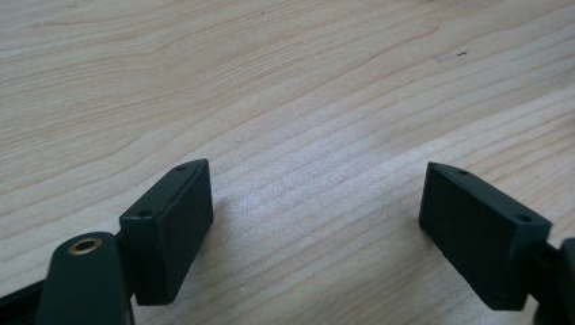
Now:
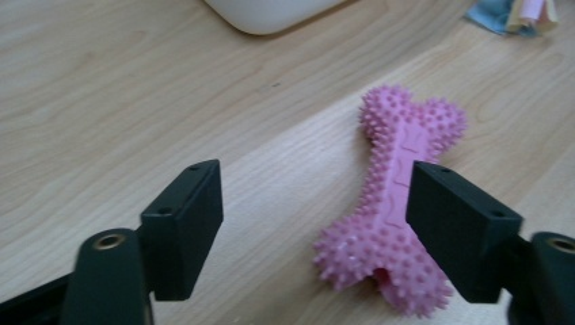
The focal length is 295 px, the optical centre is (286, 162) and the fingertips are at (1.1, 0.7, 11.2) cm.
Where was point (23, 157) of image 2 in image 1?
[122, 92]
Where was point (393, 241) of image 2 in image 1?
out of view
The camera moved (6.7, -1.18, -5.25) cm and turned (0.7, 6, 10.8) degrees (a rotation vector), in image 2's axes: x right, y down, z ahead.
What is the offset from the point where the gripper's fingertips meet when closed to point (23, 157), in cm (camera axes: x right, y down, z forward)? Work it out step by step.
Same point in image 1: (122, 92)
Lens distortion: small
Without the rotation = (122, 92) rotated by (-0.7, -6, -10.8) degrees = (69, 128)
Parallax in x = 69 − 23 = 46 px
Pixels from centre = 69 − 286 = -217 px
Depth = (focal length × move right − pixels from centre × move ahead) ÷ parallax = (295 × 6.7 − (-217) × (-5.25)) ÷ 46 = (1976.5 − 1139.25) ÷ 46 = 837.25 ÷ 46 = 18.2 cm
Right of the camera ≈ -16.4 cm
Down from the camera ≈ -0.3 cm
Offset = (right, down, depth) − fingertips = (-16.4, -0.3, 18.2) − (1.1, 0.7, 11.2) = (-17.5, -1.0, 7.0) cm
If I closed now, would that point be between the fingertips? no
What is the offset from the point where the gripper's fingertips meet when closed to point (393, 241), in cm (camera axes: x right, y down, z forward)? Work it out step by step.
Same point in image 1: out of view, so can't triangulate
Depth by eye ≈ 12.3 cm
Right of the camera = (x − centre x) × depth ÷ focal length = (393 − 286) × 12.3 ÷ 295 = 4.5 cm
Down from the camera = (y − centre y) × depth ÷ focal length = (241 − 162) × 12.3 ÷ 295 = 3.3 cm
Offset = (right, down, depth) − fingertips = (4.5, 3.3, 12.3) − (1.1, 0.7, 11.2) = (3.4, 2.6, 1.1) cm
If I closed now, would that point be between the fingertips? no
